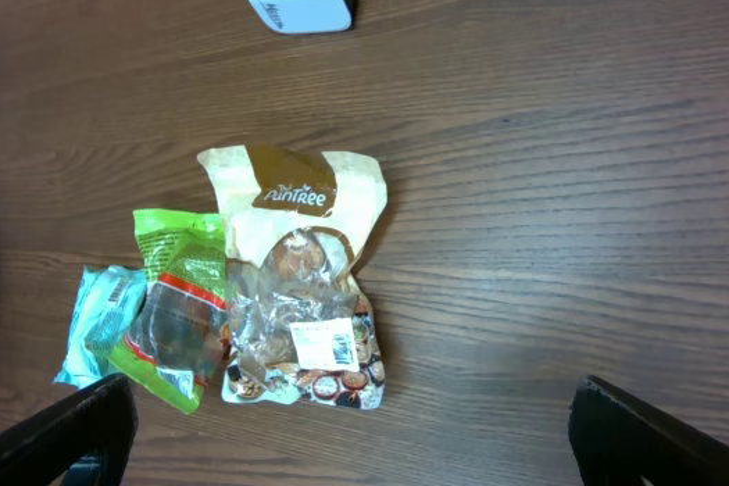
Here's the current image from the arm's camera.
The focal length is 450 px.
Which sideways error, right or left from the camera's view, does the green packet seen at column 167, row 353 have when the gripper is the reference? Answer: left
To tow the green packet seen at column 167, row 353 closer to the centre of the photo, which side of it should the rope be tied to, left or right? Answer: right
